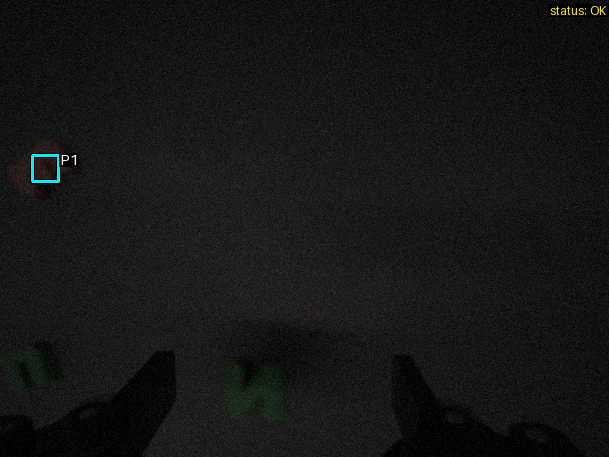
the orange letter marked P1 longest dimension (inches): 1.4
